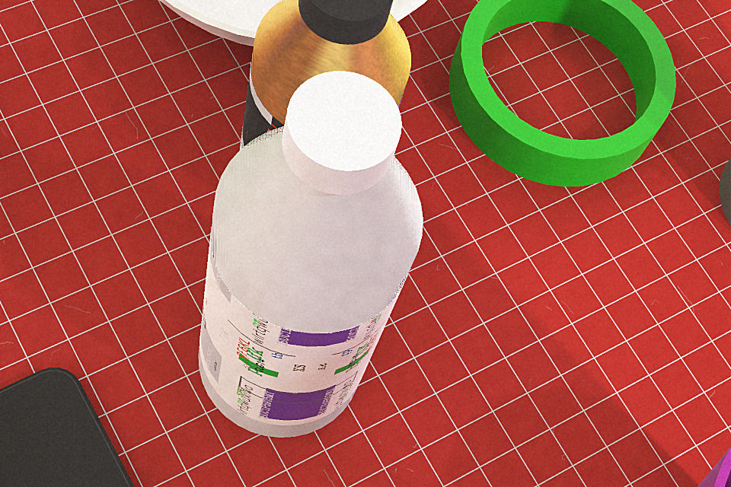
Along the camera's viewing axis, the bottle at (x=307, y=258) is 0.351m out.
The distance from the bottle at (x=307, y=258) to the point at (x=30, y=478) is 0.156m.
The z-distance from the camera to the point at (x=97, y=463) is 0.448m.
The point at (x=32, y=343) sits 0.471m from the camera.
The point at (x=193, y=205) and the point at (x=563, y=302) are 0.154m apart.
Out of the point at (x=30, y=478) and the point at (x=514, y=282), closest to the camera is the point at (x=30, y=478).
